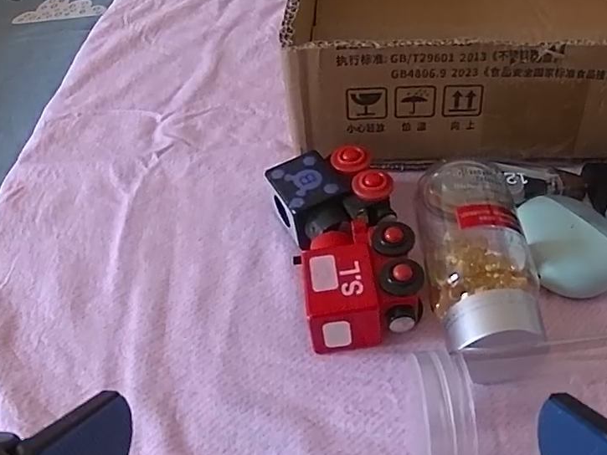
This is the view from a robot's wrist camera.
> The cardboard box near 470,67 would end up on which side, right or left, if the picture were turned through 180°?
left
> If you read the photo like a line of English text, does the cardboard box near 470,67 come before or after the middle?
after
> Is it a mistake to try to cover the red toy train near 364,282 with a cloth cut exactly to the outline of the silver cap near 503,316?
yes
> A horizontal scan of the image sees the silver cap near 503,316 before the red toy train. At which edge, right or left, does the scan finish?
left
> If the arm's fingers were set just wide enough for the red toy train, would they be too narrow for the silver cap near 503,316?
no
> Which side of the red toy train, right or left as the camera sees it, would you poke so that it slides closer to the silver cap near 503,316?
left
